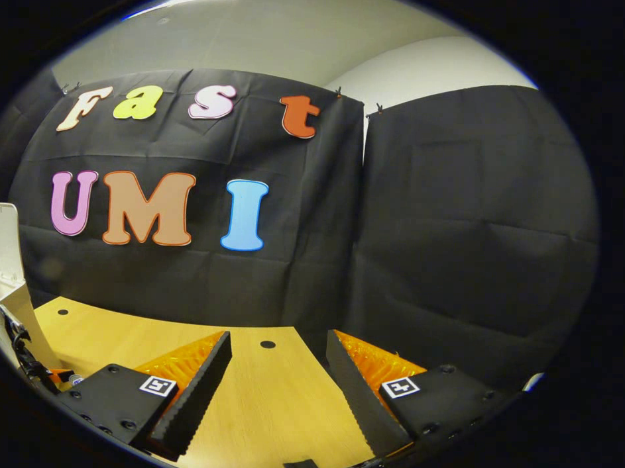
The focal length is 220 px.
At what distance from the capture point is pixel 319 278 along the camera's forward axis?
0.94 metres

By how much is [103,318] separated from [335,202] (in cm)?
116.7

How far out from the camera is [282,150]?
0.90 meters

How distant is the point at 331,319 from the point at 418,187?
758 mm

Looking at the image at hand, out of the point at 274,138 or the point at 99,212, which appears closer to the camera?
the point at 99,212

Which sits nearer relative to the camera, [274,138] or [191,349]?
[191,349]

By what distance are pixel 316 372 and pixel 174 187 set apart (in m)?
0.91

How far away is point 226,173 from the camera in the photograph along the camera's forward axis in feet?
2.59

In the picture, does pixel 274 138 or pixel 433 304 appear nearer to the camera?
pixel 433 304

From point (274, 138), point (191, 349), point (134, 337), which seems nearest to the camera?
point (191, 349)

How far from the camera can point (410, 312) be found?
0.67 meters

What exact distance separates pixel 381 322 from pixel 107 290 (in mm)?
1142

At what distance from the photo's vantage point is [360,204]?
995 millimetres

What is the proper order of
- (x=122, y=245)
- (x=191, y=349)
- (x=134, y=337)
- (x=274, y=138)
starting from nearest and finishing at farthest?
1. (x=191, y=349)
2. (x=134, y=337)
3. (x=122, y=245)
4. (x=274, y=138)

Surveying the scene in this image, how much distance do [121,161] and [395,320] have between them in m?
1.26

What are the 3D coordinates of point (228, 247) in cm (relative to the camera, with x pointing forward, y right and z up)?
(79.6, -31.8, -5.6)

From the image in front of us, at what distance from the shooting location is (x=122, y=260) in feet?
1.99

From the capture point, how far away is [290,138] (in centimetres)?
91.6

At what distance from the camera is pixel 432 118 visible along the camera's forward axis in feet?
2.26

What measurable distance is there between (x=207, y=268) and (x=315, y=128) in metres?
0.90

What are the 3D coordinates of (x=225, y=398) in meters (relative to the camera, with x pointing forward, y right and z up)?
(0.360, -0.198, -0.461)

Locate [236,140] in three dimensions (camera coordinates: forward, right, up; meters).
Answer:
(0.799, -0.296, 0.455)

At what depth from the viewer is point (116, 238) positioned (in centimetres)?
58.8
